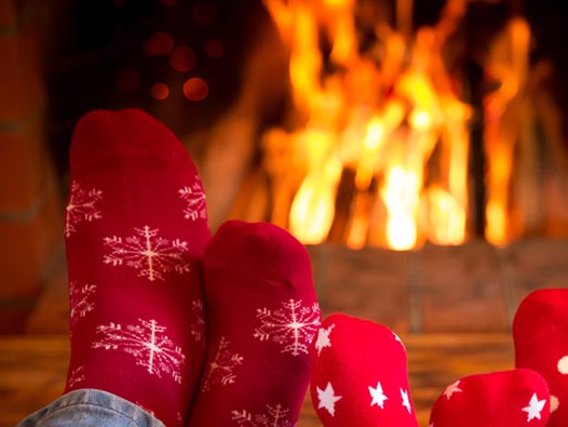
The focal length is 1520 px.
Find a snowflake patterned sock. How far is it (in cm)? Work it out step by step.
Position in the image: (136, 262)
Edge pixels: (126, 109), (149, 411)
Apparent size = sqrt((149 - 126)^2 + (411 - 109)^2) = 303 px
Physical size: about 23.8 cm
Distance from the camera = focal length * physical size / apparent size = 1520 * 23.8 / 303 = 119.4 cm
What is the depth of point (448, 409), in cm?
114.8
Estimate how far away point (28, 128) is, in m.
1.51
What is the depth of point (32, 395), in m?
1.34
